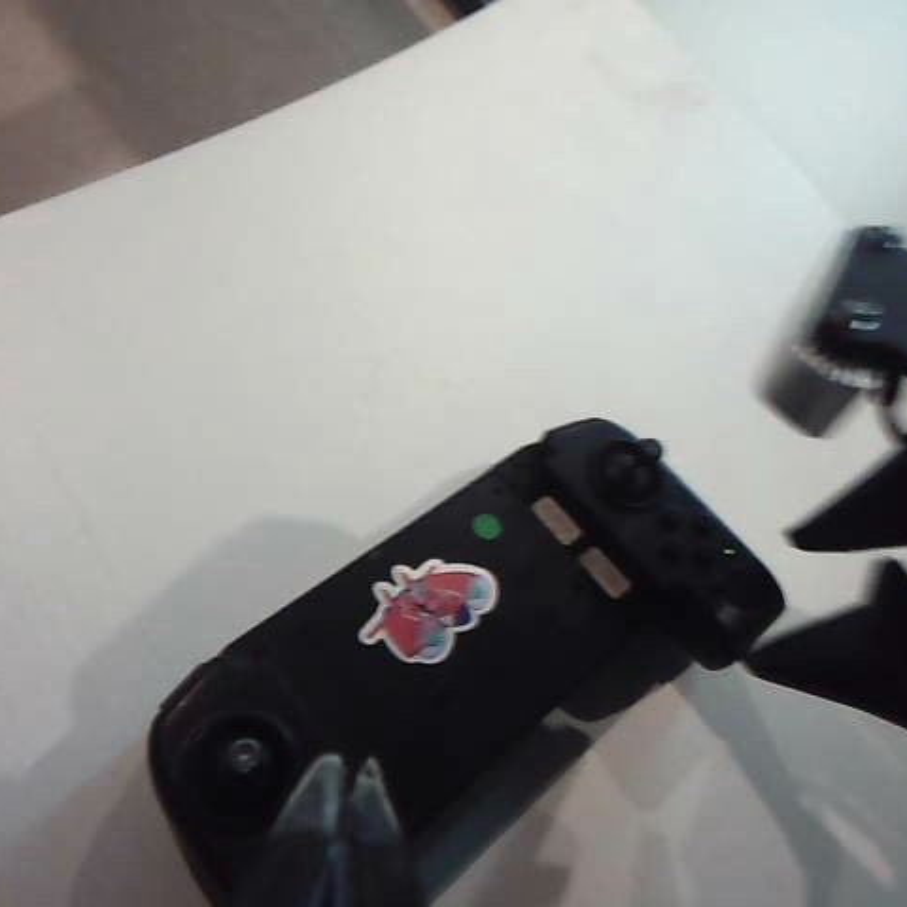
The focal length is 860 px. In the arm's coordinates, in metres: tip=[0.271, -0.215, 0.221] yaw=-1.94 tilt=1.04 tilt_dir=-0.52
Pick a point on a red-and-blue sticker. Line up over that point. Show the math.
Red-and-blue sticker: pixel (431, 603)
Spot straight below the gripper: (230, 892)
Gap right in the image ≈ 0.053 m
Gap up in the image ≈ 0.087 m
Image right, in the arm's axes = (cos(yaw), sin(yaw)) = (cos(-1.94), sin(-1.94)) = (-0.361, -0.933)
Image up, in the arm's axes = (-sin(yaw), cos(yaw)) = (0.933, -0.361)
Move = gap right × image right + gap up × image up = 0.053 × (-0.361, -0.933) + 0.087 × (0.933, -0.361) = (0.062, -0.081) m
Target = tip + move = (0.271, -0.215) + (0.062, -0.081) = (0.333, -0.296) m
Length of the move = √(0.062² + (-0.081)²) = 0.102 m
Lined up to begin with (within 0.02 m)? 0.102 ≥ 0.02, so no
